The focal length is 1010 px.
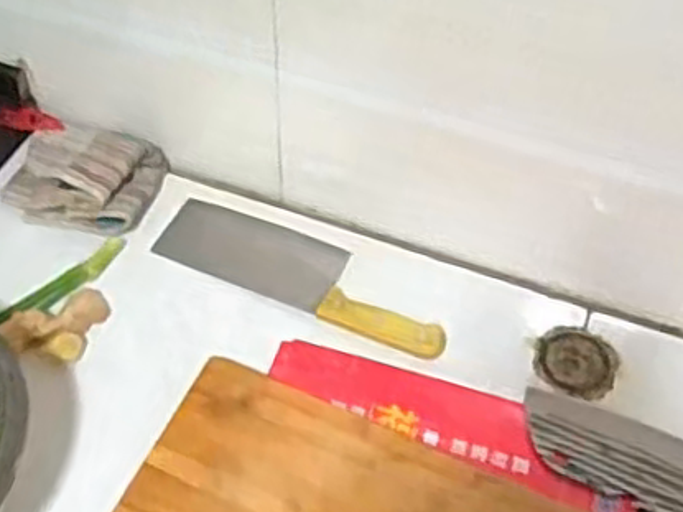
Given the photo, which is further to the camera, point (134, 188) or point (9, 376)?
point (134, 188)

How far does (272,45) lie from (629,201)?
0.341 meters

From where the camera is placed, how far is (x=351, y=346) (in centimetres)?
89.4

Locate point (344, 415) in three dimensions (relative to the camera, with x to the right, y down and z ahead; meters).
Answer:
(0.000, 0.129, 0.838)

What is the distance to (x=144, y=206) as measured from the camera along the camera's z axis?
0.979 meters

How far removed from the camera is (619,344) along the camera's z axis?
0.910 metres

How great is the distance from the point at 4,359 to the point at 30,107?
38.5cm

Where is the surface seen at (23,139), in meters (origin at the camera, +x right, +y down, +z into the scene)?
(-0.342, -0.125, 1.047)

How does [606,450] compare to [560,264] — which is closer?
[606,450]

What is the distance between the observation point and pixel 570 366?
0.896m

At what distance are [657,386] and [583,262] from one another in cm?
12.5

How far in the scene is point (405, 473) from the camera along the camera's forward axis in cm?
79.9

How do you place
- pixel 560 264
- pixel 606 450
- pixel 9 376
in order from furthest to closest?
pixel 560 264, pixel 606 450, pixel 9 376

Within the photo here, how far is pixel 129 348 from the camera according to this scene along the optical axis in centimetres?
89.3

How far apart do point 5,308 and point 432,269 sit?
40.1 centimetres

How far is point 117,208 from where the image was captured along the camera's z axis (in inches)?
37.72

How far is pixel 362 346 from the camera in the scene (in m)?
0.893

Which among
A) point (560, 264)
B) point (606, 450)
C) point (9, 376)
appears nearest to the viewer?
point (9, 376)

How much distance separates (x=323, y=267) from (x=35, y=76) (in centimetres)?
36.9

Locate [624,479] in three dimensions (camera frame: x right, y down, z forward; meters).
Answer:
(0.215, 0.171, 0.822)

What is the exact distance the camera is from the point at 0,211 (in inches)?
39.05

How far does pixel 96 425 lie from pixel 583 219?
463mm

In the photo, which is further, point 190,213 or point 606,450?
point 190,213
